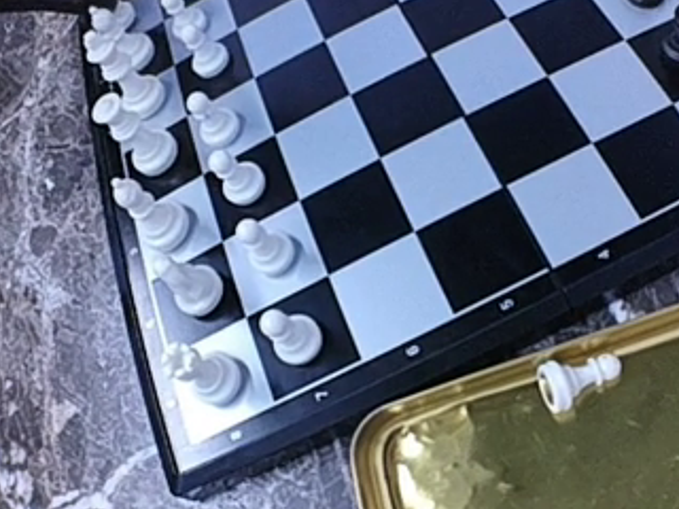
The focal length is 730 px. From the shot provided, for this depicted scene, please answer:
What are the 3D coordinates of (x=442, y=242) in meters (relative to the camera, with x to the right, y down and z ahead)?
(0.033, -0.004, 0.228)

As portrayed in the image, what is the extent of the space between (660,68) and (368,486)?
0.552ft

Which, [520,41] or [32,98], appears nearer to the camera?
[520,41]

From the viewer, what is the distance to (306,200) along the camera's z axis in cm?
25.2

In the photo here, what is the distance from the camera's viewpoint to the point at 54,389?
0.924 ft

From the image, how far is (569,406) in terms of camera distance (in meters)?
0.201

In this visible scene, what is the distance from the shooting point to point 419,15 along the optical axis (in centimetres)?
26.8

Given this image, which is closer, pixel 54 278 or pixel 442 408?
pixel 442 408

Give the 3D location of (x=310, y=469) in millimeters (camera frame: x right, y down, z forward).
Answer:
(-10, 70, 232)

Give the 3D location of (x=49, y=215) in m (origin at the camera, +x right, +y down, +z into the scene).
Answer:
(-0.135, -0.018, 0.320)

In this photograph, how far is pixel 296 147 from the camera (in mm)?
263

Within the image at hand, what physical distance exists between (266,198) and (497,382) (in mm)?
104

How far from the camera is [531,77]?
0.790ft

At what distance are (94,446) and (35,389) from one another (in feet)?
0.141

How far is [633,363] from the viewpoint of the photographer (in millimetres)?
206

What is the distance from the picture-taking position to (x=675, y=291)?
0.212 metres

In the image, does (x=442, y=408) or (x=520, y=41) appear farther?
(x=520, y=41)

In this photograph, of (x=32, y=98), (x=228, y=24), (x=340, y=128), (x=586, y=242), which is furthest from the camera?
(x=32, y=98)

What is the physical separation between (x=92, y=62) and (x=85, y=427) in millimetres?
167

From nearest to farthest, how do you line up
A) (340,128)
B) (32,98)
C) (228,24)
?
(340,128)
(228,24)
(32,98)

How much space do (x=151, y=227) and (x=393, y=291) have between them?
95 millimetres

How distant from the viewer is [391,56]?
10.42 inches
